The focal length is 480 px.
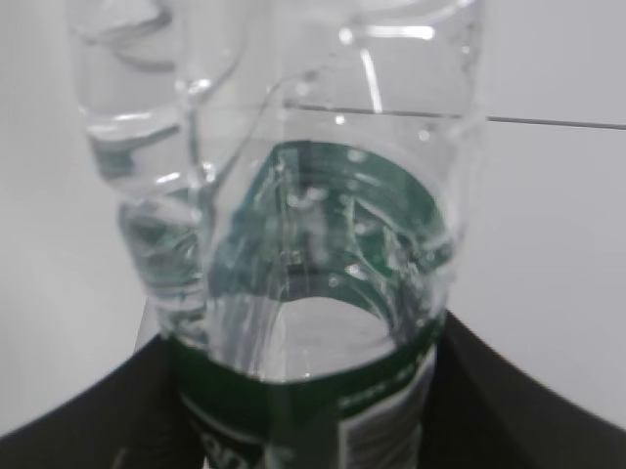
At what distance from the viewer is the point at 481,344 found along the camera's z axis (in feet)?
0.29

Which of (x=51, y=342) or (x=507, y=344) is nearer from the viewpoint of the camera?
(x=51, y=342)

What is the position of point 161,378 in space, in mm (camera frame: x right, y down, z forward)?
(-25, 27, 79)

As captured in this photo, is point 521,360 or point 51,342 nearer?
point 51,342

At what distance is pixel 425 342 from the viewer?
9.8 cm

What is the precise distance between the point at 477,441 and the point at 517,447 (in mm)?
11

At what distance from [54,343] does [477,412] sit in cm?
26.7

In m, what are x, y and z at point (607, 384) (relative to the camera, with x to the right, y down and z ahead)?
(0.193, 0.111, 0.319)

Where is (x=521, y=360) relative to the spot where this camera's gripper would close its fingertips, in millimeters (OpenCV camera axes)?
(143, 73, 211)

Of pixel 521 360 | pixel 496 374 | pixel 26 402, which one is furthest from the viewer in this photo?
pixel 521 360

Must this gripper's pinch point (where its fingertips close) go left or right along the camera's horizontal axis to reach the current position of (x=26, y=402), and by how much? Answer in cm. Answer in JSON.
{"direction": "left", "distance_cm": 14.6}

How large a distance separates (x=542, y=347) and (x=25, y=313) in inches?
12.56

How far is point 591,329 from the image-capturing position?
1.114 ft

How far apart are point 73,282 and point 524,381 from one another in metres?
0.28

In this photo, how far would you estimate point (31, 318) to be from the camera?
0.25 m

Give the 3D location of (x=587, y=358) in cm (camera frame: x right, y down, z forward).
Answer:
(18.5, 9.6, 32.9)

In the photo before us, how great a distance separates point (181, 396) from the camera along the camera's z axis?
0.09 meters

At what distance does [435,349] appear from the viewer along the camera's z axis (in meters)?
0.09

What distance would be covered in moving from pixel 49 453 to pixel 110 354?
1.022 feet

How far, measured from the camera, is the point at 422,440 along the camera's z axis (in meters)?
0.10

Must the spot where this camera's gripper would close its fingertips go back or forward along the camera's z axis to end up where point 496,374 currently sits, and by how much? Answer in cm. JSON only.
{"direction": "back", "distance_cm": 4.2}

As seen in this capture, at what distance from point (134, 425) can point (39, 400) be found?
23.8 centimetres

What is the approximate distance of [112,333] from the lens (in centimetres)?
34.5

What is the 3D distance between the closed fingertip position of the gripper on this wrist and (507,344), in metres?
0.26

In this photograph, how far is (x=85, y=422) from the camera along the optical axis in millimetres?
67

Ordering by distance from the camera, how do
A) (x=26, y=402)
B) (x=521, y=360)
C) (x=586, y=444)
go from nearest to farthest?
(x=586, y=444) < (x=26, y=402) < (x=521, y=360)
